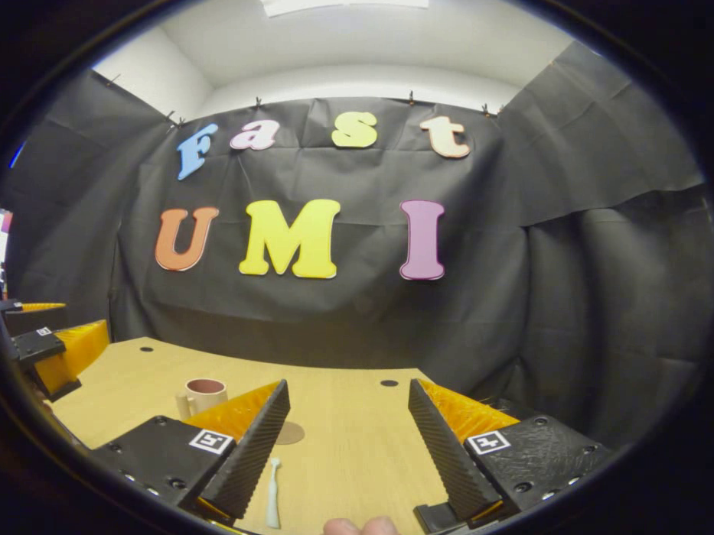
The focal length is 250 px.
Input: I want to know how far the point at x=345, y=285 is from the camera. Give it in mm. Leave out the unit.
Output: 782
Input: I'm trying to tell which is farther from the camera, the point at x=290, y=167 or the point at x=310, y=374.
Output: point at x=290, y=167
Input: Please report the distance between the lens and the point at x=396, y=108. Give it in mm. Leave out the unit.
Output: 970
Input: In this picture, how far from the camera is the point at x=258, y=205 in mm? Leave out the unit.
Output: 856
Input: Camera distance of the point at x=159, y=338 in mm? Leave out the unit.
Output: 759
